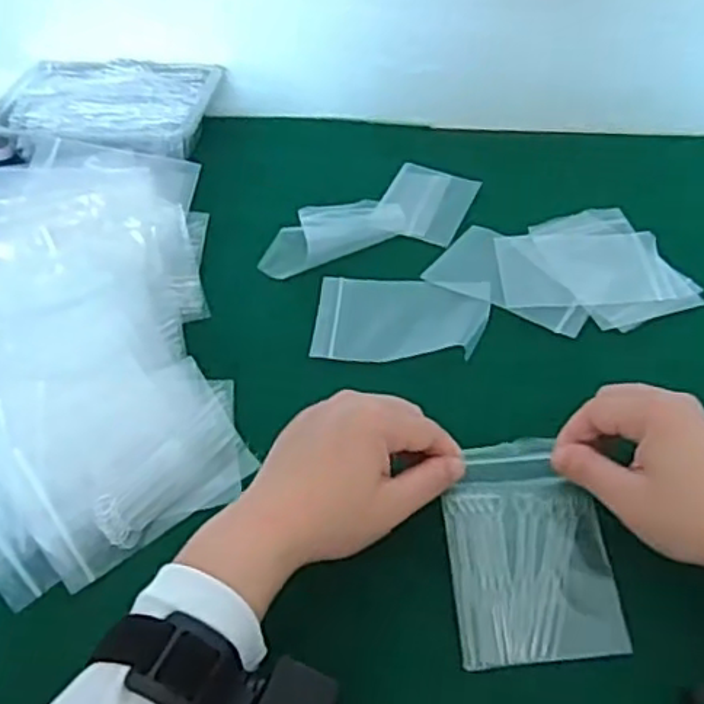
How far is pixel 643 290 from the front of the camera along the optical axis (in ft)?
1.826

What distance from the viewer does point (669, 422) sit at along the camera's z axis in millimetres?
394

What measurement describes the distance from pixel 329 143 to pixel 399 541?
0.405 m

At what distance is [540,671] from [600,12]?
2.463 ft

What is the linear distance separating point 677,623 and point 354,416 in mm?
182

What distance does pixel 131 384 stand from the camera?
1.554 feet

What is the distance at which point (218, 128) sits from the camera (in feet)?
2.290

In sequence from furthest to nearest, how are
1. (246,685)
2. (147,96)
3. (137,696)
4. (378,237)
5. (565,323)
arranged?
1. (147,96)
2. (378,237)
3. (565,323)
4. (246,685)
5. (137,696)

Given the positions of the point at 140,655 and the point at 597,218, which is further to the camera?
the point at 597,218

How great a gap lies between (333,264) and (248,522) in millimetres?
258

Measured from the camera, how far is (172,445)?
472mm

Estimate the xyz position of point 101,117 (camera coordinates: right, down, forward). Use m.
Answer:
(-0.203, -0.192, 0.674)

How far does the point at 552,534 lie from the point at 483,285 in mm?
205

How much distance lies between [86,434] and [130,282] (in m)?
0.105

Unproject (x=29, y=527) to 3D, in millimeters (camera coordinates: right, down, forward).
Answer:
(-164, 89, 435)

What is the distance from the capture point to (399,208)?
635mm

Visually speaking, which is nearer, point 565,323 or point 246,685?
point 246,685

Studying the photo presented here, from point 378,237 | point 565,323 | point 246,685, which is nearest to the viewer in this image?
point 246,685

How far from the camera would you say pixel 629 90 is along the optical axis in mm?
906

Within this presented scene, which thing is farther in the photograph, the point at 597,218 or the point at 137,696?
the point at 597,218

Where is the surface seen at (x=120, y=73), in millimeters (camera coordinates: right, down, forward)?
(-200, -242, 715)

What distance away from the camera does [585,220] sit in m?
0.629

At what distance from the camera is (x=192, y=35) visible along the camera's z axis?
3.419 feet
